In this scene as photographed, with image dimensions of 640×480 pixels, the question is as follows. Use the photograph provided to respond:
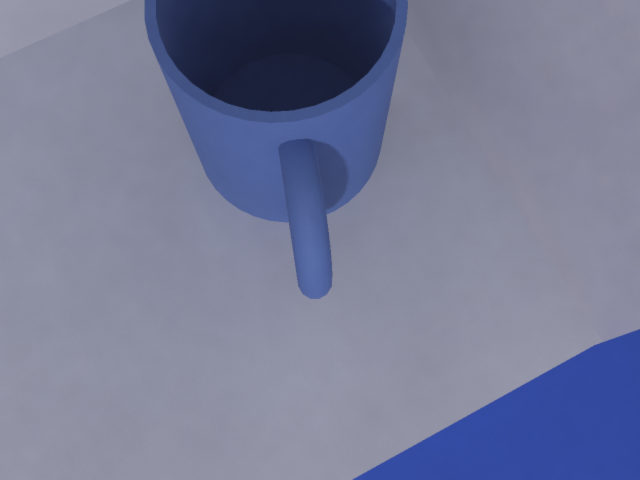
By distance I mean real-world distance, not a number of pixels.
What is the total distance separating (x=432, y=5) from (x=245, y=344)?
0.132 meters

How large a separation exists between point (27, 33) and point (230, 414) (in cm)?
16.0

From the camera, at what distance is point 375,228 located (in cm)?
25.6

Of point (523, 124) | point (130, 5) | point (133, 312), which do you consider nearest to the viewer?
point (523, 124)

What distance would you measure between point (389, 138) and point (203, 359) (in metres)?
0.104

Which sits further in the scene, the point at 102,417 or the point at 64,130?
the point at 64,130

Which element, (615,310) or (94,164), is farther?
(94,164)

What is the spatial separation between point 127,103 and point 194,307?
82 mm

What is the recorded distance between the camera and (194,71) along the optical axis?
236 mm

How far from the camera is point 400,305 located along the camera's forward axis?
24.8cm

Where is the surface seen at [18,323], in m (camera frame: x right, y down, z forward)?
(-0.103, 0.029, 0.246)

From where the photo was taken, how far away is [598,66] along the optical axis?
0.571ft

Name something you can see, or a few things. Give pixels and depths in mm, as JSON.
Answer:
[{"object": "mug", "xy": [283, 76], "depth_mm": 267}]

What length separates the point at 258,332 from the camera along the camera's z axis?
0.246m

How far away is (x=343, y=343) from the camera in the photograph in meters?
0.245

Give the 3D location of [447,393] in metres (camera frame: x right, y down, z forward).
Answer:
(0.043, 0.051, 0.240)

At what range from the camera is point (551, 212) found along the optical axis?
0.235m

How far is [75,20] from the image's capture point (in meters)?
0.276
